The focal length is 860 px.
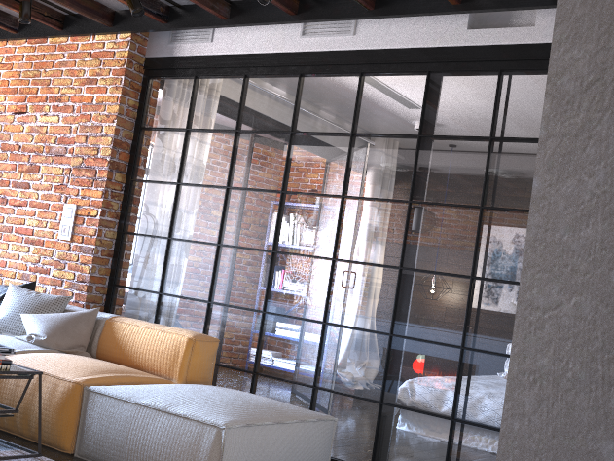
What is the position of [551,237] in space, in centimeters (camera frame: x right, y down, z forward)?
(18, 0, 65)

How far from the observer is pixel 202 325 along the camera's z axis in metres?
5.53

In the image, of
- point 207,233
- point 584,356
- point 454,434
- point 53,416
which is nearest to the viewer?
point 584,356

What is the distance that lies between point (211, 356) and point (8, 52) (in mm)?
3228

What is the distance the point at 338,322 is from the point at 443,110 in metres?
1.34

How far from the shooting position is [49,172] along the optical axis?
244 inches

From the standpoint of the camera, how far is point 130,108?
602 cm

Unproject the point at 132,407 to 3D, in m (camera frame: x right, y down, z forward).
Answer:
(-0.82, 0.83, 4.02)

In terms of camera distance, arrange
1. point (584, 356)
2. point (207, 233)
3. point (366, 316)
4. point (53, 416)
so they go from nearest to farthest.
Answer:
point (584, 356), point (53, 416), point (366, 316), point (207, 233)

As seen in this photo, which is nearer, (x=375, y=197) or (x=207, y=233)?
(x=375, y=197)

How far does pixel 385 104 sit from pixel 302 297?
1.24 m

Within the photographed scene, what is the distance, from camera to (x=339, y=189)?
515 centimetres

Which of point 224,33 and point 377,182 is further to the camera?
point 224,33

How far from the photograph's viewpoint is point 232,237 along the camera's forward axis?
5510mm

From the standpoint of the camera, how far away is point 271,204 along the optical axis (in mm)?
5388

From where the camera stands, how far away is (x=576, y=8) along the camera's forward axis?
2.17 ft

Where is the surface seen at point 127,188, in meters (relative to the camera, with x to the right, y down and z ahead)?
(-1.26, -0.30, 6.02)

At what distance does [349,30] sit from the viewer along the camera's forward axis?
5.34 m

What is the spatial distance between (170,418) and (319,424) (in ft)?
2.92

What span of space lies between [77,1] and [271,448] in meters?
3.34

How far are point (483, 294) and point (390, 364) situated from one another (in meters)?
0.65

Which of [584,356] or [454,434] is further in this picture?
[454,434]

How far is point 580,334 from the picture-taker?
0.63 meters
